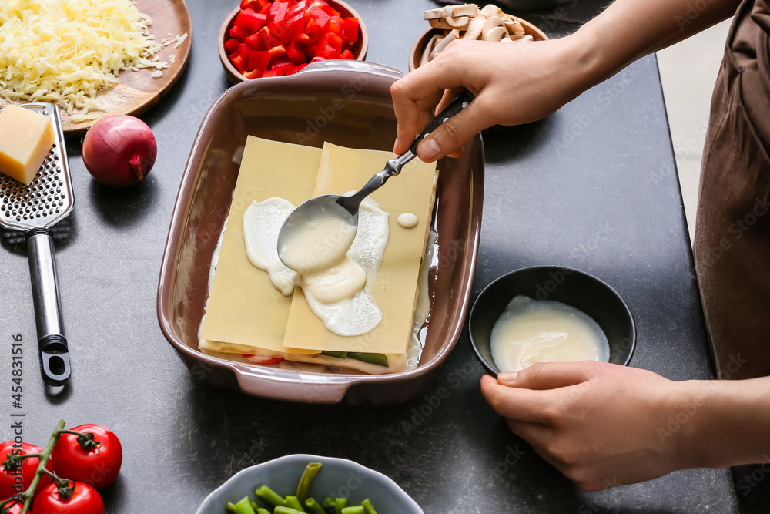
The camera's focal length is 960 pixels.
The width of the grey bowl at (x=560, y=292) is 114 mm.
The width of the red onion at (x=119, y=150) is 60 mm.
The width of the ceramic baking dish at (x=310, y=123) is 243 mm.
Straight-line distance, the red onion at (x=119, y=150) to the ceramic baking dish at (x=310, y=123): 157 mm.
